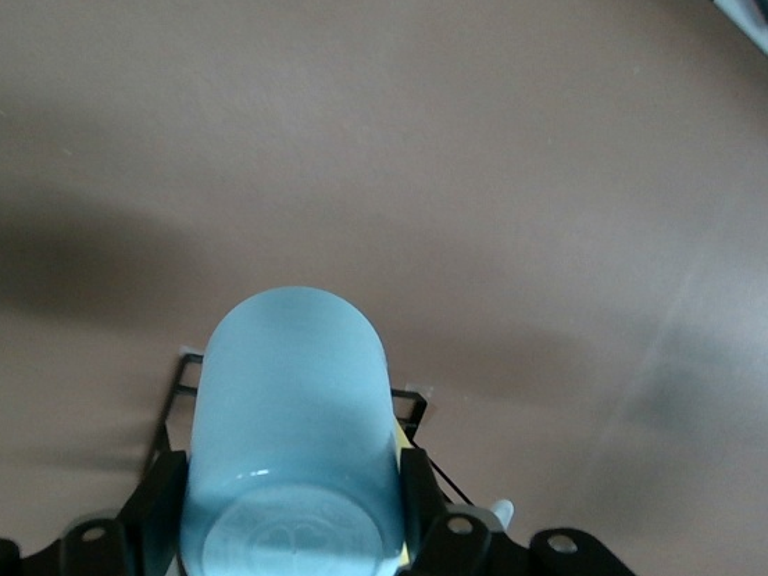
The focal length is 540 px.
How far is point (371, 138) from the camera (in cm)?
41.2
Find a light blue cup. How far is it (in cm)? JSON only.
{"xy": [290, 514], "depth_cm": 12.2}
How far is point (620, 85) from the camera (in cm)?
49.2
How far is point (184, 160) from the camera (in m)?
0.36
